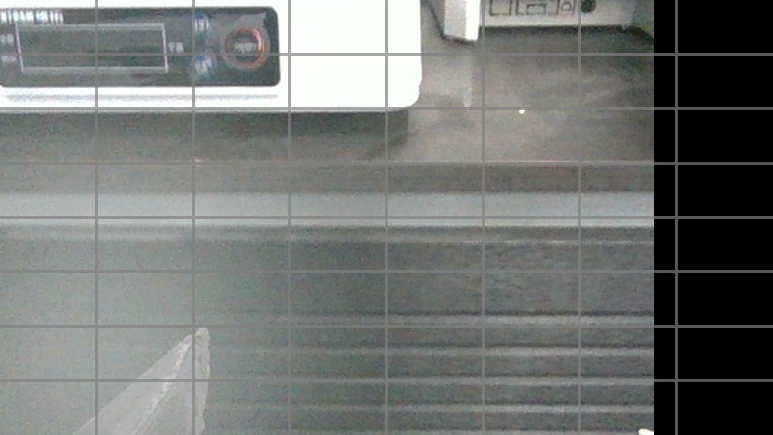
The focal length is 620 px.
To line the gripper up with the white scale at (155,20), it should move 4.7 inches left and 0.3 inches up.
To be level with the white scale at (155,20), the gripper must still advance 8.1 inches.
